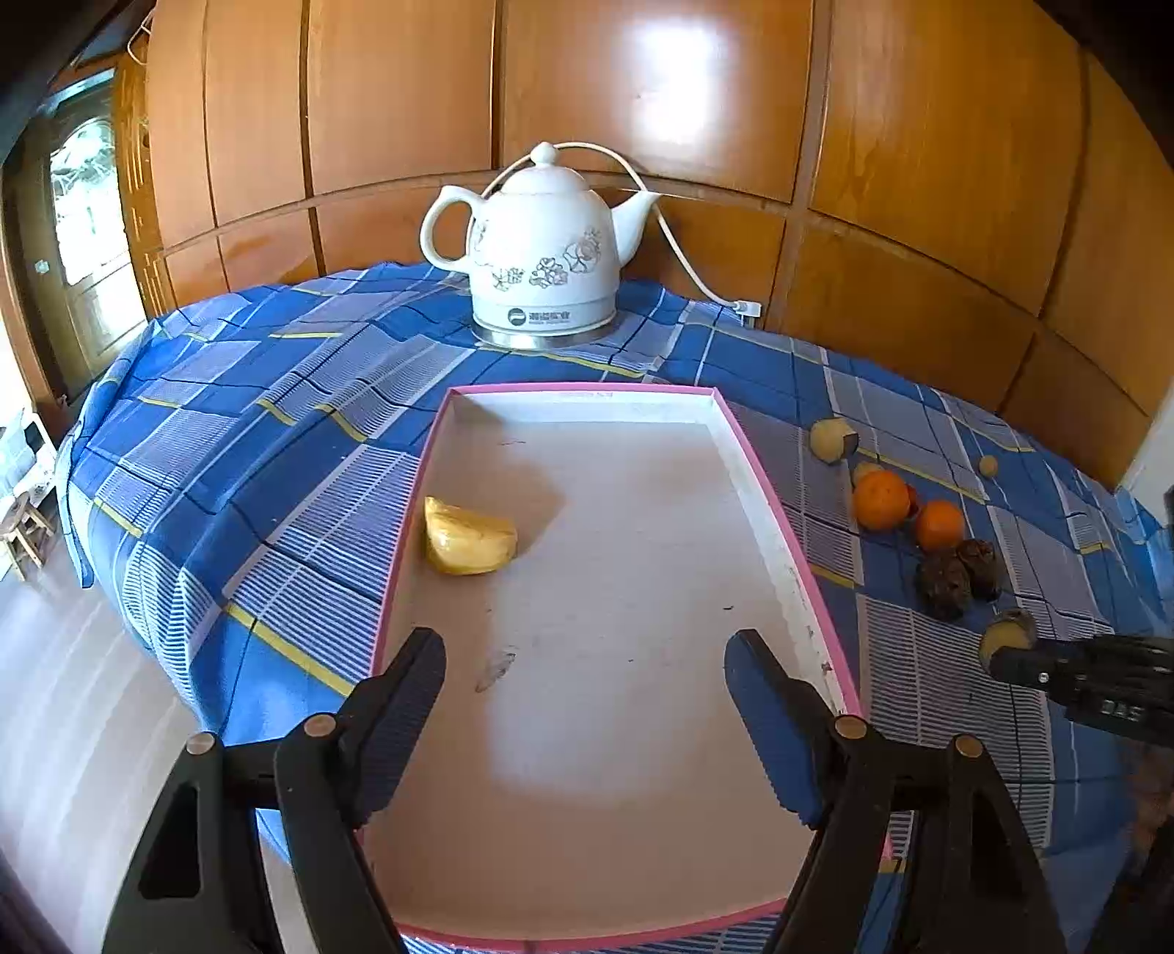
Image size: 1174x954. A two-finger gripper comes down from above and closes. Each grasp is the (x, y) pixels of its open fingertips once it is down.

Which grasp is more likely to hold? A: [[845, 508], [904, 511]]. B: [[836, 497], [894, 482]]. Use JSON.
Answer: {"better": "A", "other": "slips"}

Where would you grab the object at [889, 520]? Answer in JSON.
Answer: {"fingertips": [[840, 483], [911, 538]]}

